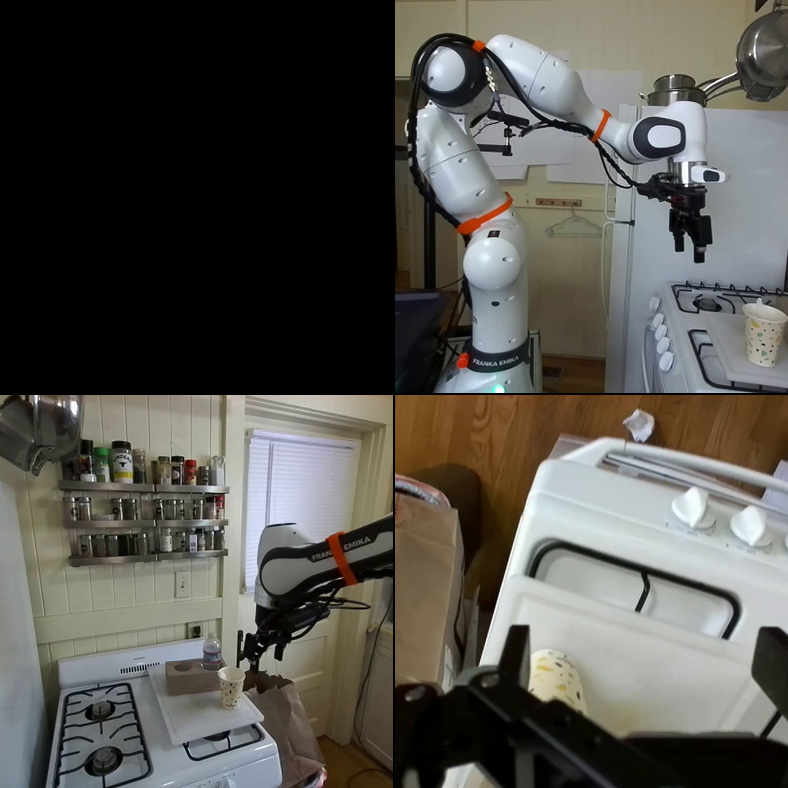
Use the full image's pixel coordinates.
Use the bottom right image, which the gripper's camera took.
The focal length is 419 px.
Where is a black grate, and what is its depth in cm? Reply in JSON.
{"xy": [643, 572], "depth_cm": 43.9}
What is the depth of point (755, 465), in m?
1.394
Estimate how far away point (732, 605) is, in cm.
45.2
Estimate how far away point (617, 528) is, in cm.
43.5
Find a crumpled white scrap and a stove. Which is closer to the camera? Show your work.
Crumpled white scrap: at (639, 425), depth ≈ 133.2 cm
Stove: at (604, 510), depth ≈ 45.2 cm
Compare the depths: 45.2 < 133.2
Closer: stove
